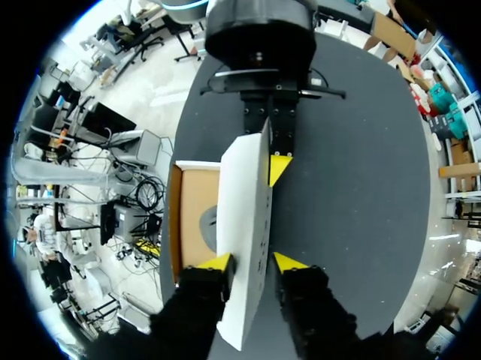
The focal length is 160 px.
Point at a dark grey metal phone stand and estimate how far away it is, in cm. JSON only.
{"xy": [208, 219], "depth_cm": 26.4}
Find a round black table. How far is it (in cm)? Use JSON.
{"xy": [352, 187], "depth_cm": 25.7}
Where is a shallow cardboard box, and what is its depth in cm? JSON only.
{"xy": [188, 180], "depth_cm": 27.7}
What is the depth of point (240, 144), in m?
0.12
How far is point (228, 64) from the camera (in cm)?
10.2
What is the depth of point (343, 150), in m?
0.26
